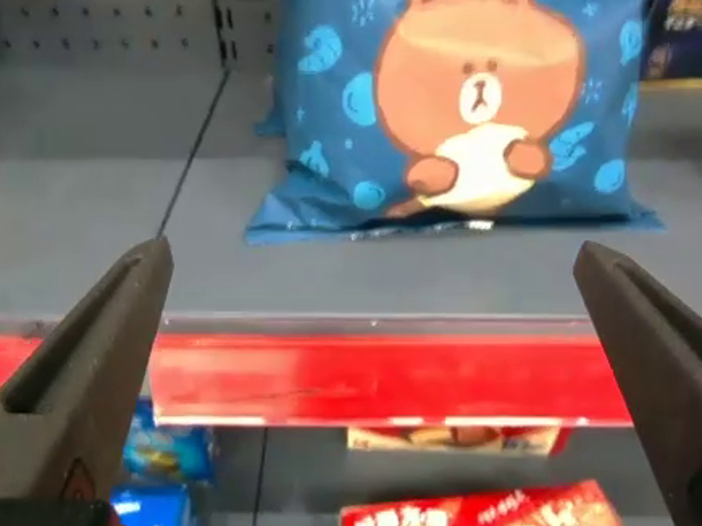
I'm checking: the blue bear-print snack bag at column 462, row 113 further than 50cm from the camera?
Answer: No
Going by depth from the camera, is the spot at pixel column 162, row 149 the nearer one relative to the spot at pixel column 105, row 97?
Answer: Yes
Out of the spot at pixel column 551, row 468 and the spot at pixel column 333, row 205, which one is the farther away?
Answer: The spot at pixel column 551, row 468
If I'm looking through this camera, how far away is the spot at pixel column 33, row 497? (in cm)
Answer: About 6cm
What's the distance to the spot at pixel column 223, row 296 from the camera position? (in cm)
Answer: About 24cm
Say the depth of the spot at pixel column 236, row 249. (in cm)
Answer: About 27cm
